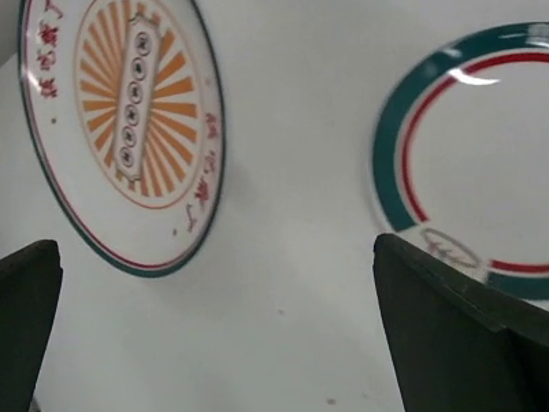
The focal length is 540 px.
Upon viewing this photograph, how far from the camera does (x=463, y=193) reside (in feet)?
1.24

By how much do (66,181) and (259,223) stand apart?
16.0 cm

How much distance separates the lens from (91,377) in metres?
0.44

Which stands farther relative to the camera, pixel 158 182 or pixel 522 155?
pixel 522 155

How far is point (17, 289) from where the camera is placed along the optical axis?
117 mm

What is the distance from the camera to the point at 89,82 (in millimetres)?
291

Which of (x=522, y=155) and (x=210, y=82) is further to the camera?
(x=522, y=155)

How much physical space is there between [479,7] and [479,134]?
11.4 cm

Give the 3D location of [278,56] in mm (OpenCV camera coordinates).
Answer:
(3, -133, 478)

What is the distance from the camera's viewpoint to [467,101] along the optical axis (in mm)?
397

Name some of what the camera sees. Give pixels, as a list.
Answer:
- green-red band (388, 151)

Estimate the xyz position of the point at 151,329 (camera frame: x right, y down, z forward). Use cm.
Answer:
(-9.9, 9.9, 43.4)

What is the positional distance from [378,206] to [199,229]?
177mm

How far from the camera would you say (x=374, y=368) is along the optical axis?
0.37 m

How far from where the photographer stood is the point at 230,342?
1.335ft

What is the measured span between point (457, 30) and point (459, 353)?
384 mm

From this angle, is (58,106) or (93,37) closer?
(93,37)

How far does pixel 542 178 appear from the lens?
0.36 metres
